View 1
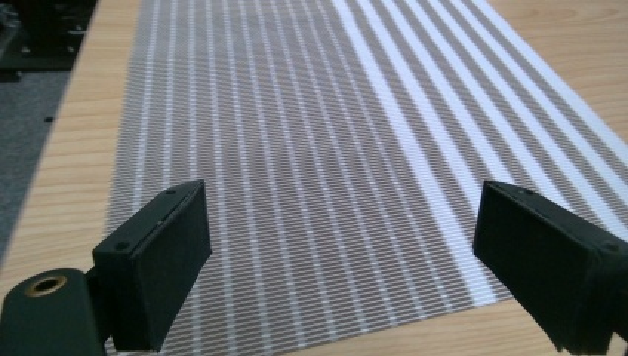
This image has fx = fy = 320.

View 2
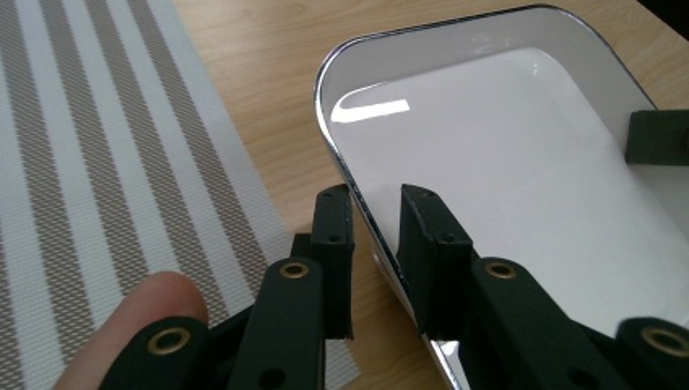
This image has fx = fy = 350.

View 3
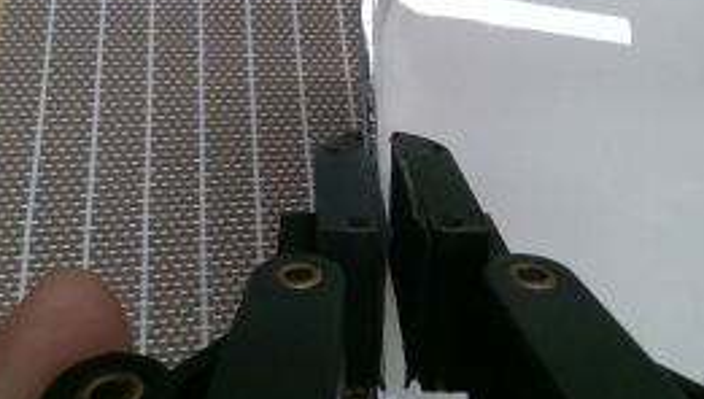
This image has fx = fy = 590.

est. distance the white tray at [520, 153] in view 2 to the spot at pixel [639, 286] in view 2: 7.2 centimetres
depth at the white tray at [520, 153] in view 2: 16.4 centimetres
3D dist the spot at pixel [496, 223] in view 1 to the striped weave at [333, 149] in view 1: 10.3 centimetres
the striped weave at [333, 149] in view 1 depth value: 17.7 centimetres
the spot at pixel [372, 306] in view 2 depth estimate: 15.6 centimetres
